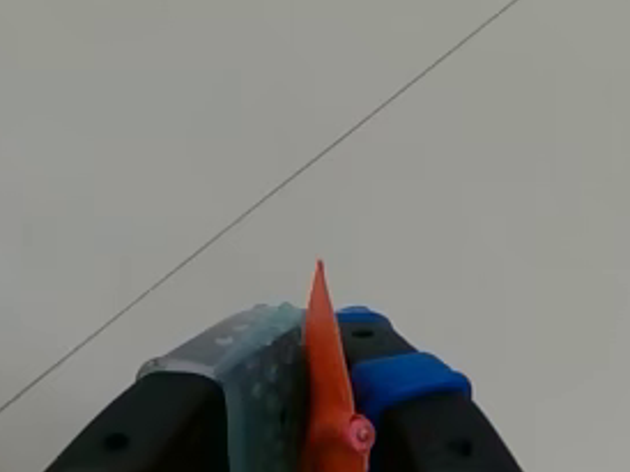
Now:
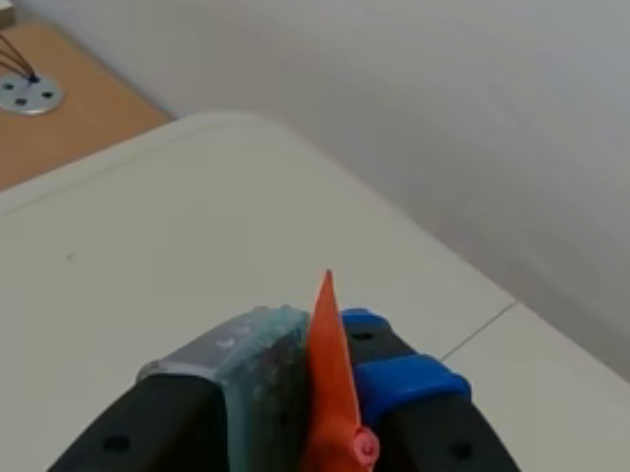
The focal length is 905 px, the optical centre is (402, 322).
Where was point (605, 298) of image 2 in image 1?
out of view
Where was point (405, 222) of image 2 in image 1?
out of view
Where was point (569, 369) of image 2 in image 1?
out of view
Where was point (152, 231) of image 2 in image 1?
out of view
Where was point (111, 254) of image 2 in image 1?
out of view
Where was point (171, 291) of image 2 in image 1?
out of view
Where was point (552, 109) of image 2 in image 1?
out of view
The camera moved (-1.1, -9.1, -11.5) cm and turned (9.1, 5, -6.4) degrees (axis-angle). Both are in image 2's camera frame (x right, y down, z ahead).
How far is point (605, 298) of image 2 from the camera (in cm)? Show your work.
Same point in image 1: out of view, so can't triangulate
Estimated depth: about 71.9 cm
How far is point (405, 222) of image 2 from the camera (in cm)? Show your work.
Same point in image 1: out of view, so can't triangulate
Estimated depth: about 62.4 cm
